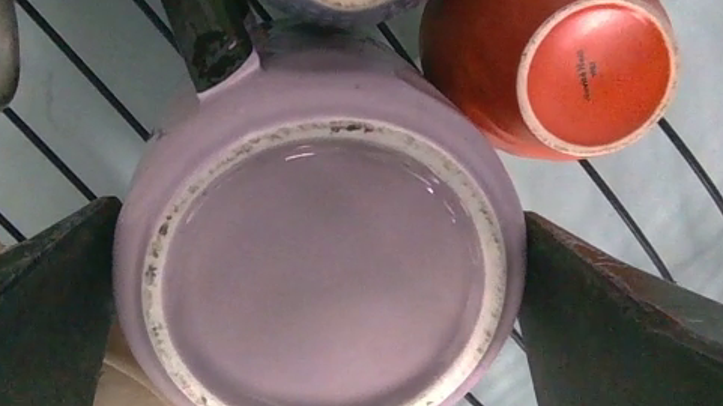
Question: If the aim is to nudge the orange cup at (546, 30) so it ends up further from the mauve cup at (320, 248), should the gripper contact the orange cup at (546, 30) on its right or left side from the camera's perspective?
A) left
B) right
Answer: A

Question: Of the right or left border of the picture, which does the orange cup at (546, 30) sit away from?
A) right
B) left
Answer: B

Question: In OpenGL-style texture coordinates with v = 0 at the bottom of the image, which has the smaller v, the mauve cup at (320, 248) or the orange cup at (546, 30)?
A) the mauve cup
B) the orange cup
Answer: A

